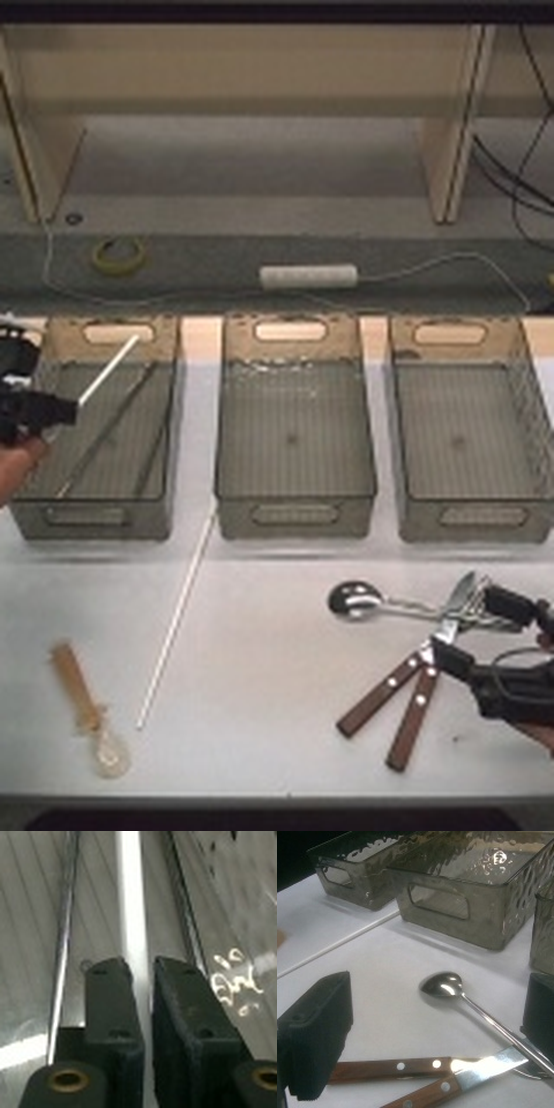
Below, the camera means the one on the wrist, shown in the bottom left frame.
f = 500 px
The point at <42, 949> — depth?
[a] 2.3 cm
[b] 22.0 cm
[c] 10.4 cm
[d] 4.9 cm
[b] 22.0 cm
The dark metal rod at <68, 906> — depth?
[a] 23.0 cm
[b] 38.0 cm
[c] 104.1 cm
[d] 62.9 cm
[a] 23.0 cm
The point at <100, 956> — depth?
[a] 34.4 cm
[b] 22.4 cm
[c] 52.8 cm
[b] 22.4 cm
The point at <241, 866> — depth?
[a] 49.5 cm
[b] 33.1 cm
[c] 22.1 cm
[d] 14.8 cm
[c] 22.1 cm
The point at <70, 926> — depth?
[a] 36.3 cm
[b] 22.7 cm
[b] 22.7 cm
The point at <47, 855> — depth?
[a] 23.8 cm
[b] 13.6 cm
[a] 23.8 cm
